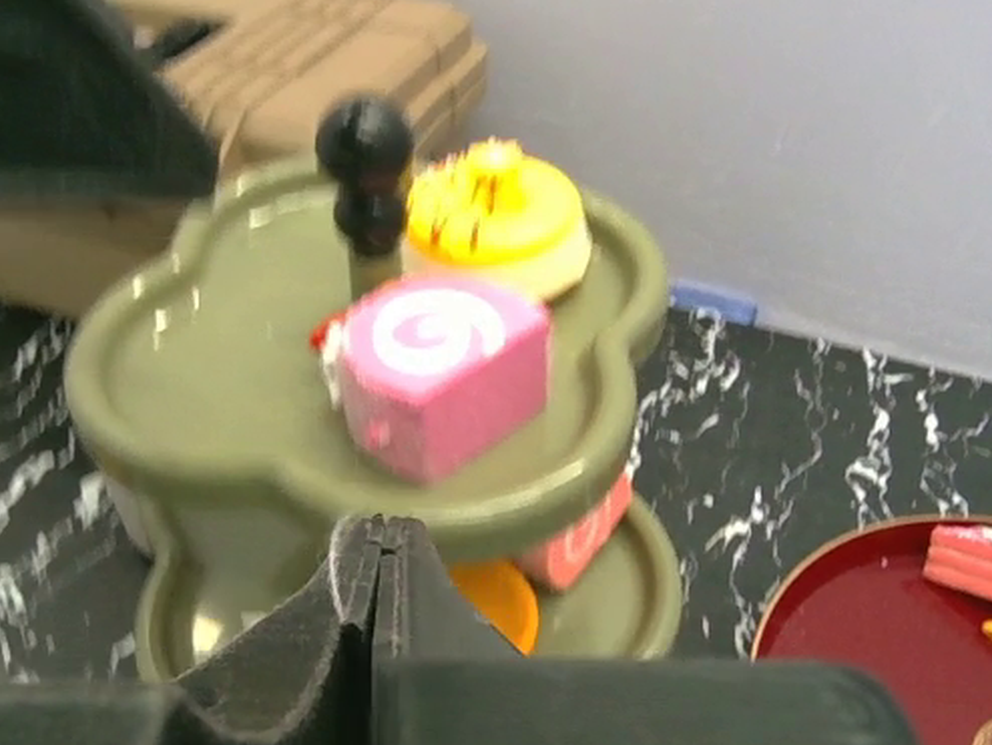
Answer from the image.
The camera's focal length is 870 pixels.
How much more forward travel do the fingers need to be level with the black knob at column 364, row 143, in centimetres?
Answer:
13.7 cm
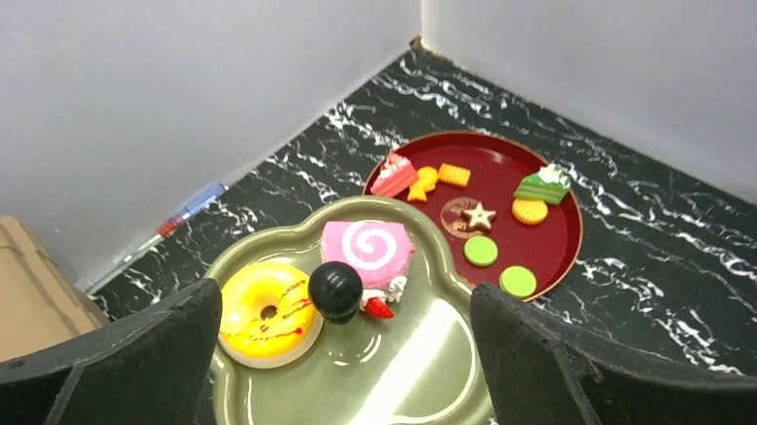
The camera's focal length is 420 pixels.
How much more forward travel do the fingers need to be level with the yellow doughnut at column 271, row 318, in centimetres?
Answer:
4.0 cm
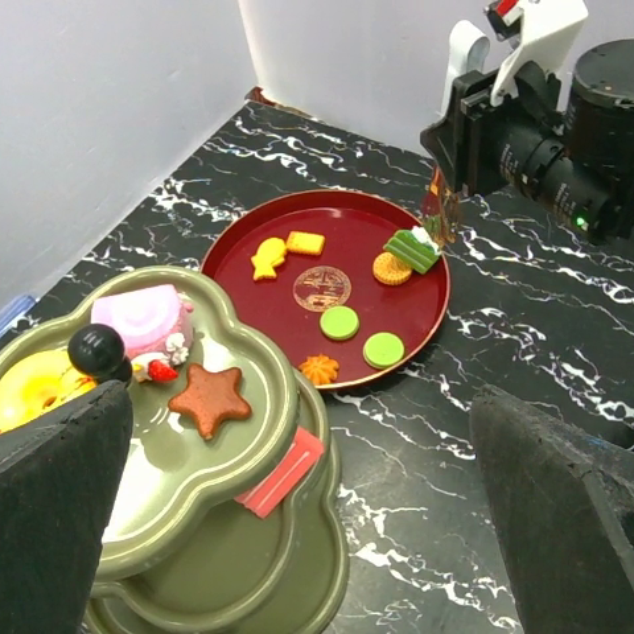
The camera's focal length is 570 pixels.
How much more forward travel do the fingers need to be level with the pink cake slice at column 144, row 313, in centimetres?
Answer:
15.0 cm
